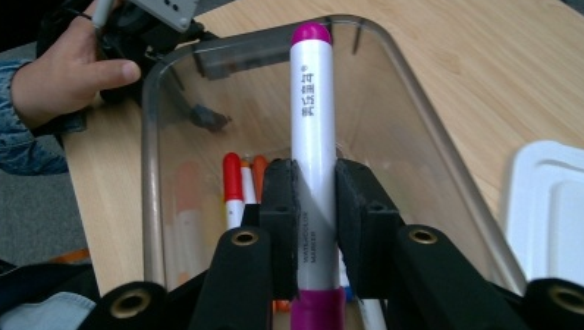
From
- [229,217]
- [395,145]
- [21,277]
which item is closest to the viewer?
[395,145]

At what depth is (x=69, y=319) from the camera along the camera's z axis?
314 millimetres

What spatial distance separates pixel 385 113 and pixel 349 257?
15.9cm

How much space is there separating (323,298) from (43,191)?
1.239 m

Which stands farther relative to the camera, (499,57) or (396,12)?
(396,12)

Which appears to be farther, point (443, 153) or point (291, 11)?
point (291, 11)

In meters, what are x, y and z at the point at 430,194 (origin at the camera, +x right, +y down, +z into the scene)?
(0.081, 0.017, 0.187)

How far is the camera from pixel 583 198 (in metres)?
0.276

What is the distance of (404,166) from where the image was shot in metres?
0.213

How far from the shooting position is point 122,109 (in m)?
0.353

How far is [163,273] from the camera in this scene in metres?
0.147

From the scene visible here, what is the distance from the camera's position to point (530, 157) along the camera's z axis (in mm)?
292

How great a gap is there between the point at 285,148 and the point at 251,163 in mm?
41

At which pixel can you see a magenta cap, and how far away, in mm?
[317,316], 91 mm

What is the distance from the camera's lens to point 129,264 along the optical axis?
27.5 centimetres

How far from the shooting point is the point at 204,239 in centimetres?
27.9

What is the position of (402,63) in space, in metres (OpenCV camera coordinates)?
(0.068, -0.062, 0.196)

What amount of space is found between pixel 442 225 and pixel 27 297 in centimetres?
45.7
